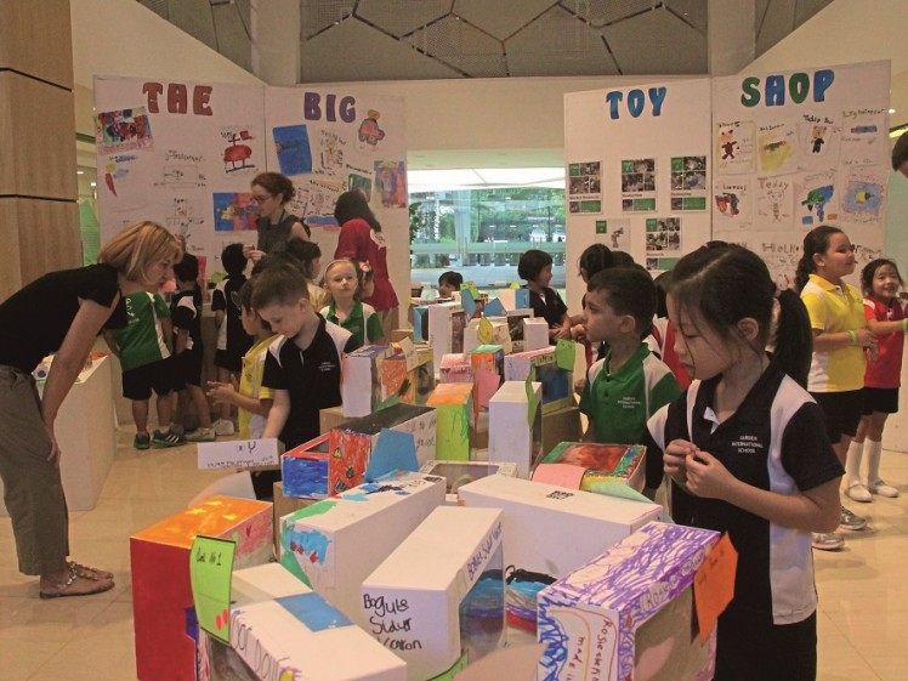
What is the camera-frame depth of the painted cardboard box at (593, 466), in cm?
150.3
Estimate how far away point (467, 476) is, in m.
1.568
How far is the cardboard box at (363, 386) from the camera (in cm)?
210.0
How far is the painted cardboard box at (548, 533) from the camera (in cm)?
116.5
